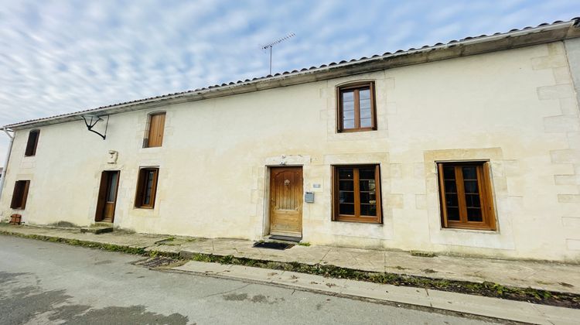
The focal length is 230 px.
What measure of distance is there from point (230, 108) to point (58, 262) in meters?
5.48

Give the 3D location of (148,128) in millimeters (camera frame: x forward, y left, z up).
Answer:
(8328, 5217, 1237)

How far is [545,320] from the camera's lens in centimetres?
257

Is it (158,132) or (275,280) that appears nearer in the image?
(275,280)

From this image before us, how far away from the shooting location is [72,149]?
9.38 m

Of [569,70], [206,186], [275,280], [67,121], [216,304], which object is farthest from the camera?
[67,121]

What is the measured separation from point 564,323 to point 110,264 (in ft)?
23.8

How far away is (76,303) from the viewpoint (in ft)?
10.1

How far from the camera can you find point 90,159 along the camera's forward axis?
8.92m

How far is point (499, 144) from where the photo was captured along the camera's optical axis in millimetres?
4672

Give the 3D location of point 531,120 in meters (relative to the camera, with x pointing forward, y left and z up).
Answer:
(4.55, -4.86, 0.85)

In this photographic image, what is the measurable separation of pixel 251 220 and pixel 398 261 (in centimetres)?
371

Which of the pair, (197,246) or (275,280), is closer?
(275,280)

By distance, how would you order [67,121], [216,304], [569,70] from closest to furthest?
[216,304] → [569,70] → [67,121]

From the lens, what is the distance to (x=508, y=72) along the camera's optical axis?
485cm

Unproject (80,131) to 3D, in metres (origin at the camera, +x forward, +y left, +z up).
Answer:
(9.44, 8.75, 1.27)

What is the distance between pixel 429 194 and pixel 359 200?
1.50 meters

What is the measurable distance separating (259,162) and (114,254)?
4188 millimetres

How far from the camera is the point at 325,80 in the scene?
243 inches

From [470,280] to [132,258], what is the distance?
21.8 feet

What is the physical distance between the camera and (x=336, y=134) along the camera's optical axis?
5.83 metres

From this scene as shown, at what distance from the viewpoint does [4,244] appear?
258 inches

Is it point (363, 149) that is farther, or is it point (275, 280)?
point (363, 149)
